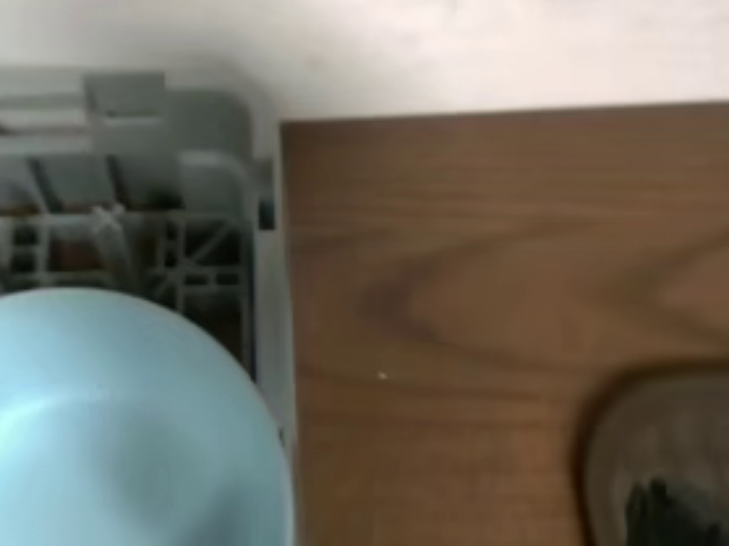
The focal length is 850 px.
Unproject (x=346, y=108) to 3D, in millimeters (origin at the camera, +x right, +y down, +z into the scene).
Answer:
(-10, -80, 411)

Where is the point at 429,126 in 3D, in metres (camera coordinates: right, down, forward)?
(0.031, -0.073, 0.421)

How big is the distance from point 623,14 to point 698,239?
110mm

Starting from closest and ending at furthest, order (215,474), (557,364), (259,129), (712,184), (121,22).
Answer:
1. (215,474)
2. (259,129)
3. (121,22)
4. (557,364)
5. (712,184)

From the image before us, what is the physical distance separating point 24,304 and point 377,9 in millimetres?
202

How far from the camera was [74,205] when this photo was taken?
1.198 feet

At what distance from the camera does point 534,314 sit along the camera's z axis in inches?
15.01

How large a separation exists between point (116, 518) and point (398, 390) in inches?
5.92

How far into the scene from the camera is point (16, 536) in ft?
0.764

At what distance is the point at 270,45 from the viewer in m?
0.364

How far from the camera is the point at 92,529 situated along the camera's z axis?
0.776 ft

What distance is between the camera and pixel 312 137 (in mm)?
414

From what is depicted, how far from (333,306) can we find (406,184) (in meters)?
0.073

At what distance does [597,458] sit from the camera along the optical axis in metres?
0.350

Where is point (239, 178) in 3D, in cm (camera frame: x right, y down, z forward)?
(-5.1, -3.8, 33.7)

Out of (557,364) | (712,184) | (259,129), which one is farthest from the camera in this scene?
(712,184)

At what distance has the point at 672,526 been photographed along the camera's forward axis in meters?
0.086

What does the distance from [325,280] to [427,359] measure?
0.186ft

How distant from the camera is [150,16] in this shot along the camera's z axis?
33.9cm

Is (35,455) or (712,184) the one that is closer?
(35,455)

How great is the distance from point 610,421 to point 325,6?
0.206 m

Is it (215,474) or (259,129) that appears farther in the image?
(259,129)

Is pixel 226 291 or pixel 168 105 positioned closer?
pixel 168 105
